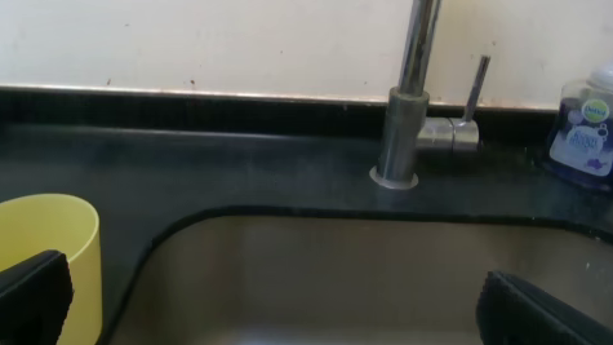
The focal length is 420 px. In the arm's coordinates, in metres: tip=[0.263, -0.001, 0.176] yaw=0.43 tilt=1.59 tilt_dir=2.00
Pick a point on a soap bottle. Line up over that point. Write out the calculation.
Soap bottle: pixel (596, 132)
Where the gripper would land: below the picture
Offset right in the picture ≈ 0.312 m
Offset up in the picture ≈ 0.300 m
Picture right, in the arm's axes = (cos(yaw), sin(yaw)) = (cos(0.43), sin(0.43)) = (0.909, 0.417)
Picture up, in the arm's axes = (-sin(yaw), cos(yaw)) = (-0.417, 0.909)
Move = offset right × picture right + offset up × picture up = 0.312 × (0.909, 0.417) + 0.300 × (-0.417, 0.909) = (0.159, 0.403) m
Target = tip + move = (0.263, -0.001) + (0.159, 0.403) = (0.422, 0.402) m
Length of the move = √(0.159² + 0.403²) = 0.433 m
Already lined up (within 0.02 m)? 0.433 ≥ 0.02, so no
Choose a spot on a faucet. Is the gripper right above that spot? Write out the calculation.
Faucet: pixel (420, 54)
Where the gripper would land: below the picture
Offset right in the picture ≈ 0.121 m
Offset up in the picture ≈ 0.285 m
Picture right, in the arm's axes = (cos(yaw), sin(yaw)) = (cos(0.43), sin(0.43)) = (0.909, 0.417)
Picture up, in the arm's axes = (-sin(yaw), cos(yaw)) = (-0.417, 0.909)
Move = offset right × picture right + offset up × picture up = 0.121 × (0.909, 0.417) + 0.285 × (-0.417, 0.909) = (-0.009, 0.310) m
Target = tip + move = (0.263, -0.001) + (-0.009, 0.310) = (0.254, 0.309) m
Length of the move = √((-0.009)² + 0.310²) = 0.310 m
Lined up (within 0.02 m)? 0.310 ≥ 0.02, so no
